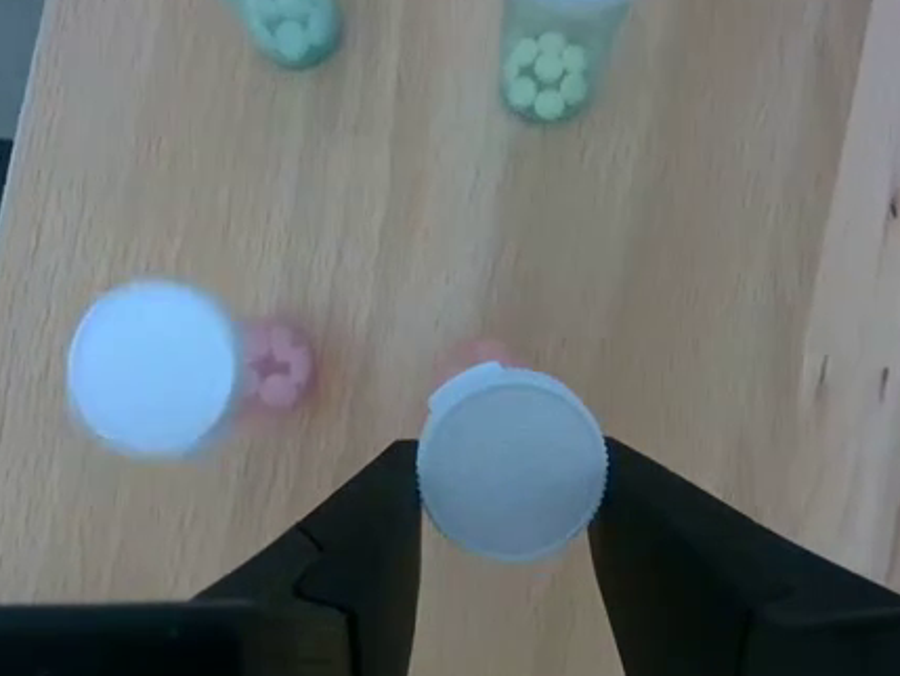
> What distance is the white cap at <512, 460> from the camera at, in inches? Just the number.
4
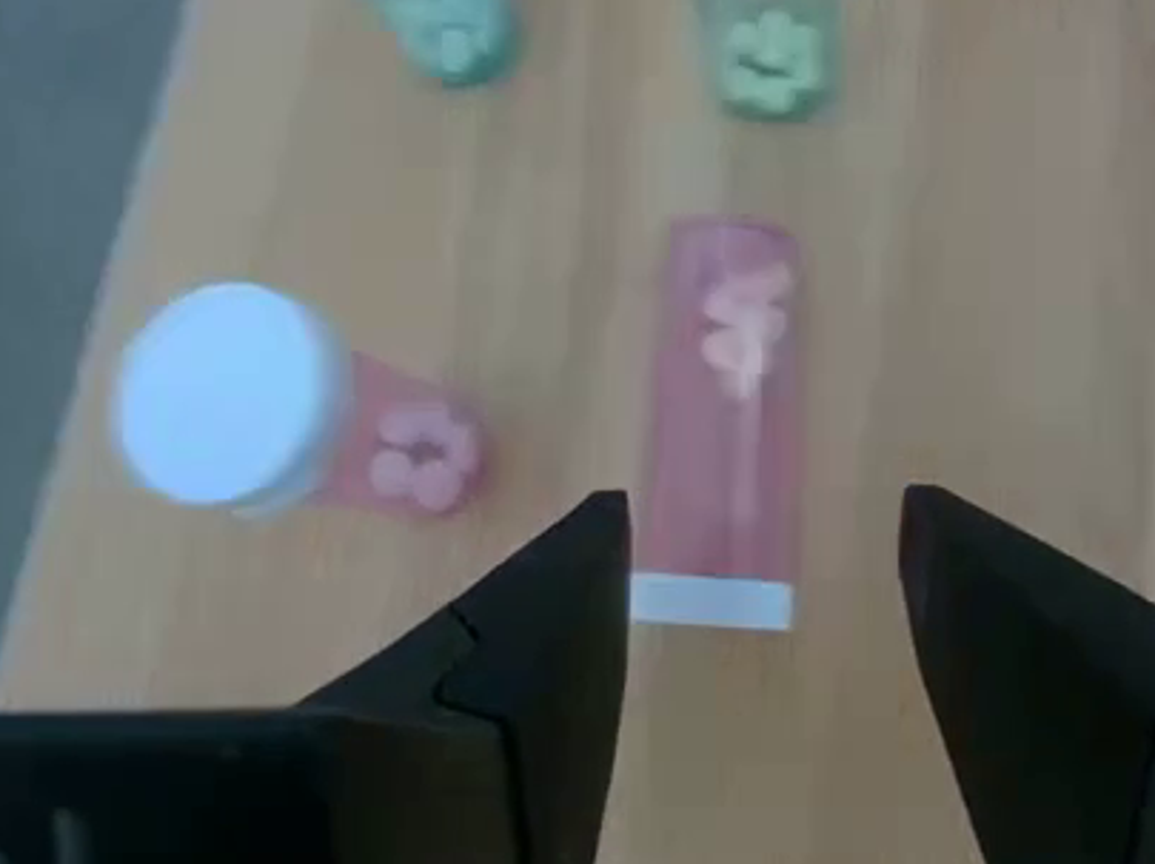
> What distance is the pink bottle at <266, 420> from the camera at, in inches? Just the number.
4
